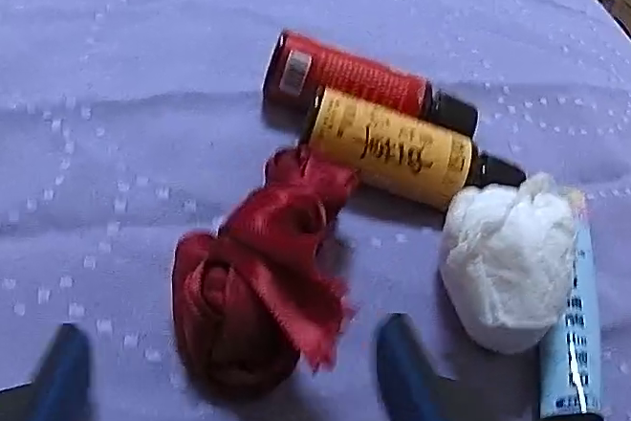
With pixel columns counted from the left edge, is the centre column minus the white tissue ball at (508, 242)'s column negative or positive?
Negative

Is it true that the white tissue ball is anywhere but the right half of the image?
No

